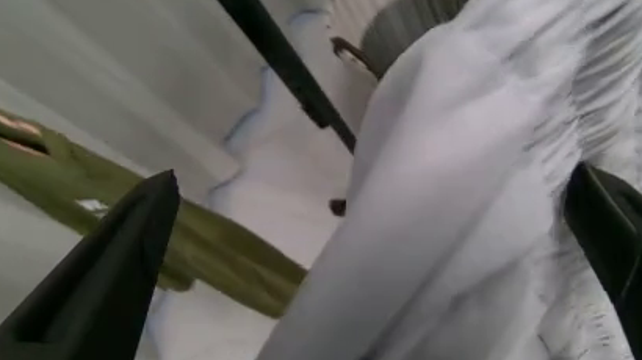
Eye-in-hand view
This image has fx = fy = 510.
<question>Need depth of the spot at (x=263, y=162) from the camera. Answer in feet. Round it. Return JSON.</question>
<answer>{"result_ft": 5}</answer>
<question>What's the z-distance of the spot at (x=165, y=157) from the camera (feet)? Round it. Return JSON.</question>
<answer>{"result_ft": 4}</answer>
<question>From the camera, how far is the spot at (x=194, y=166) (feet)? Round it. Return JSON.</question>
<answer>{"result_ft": 5}</answer>
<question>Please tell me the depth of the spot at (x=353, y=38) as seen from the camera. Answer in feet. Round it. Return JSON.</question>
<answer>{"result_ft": 4}</answer>
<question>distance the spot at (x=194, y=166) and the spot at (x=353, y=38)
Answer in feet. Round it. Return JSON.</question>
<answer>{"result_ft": 2}</answer>
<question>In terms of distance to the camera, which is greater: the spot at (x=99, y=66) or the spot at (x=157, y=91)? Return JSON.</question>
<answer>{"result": "spot at (x=157, y=91)"}</answer>
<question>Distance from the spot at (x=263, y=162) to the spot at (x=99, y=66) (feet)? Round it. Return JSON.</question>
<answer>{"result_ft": 2}</answer>
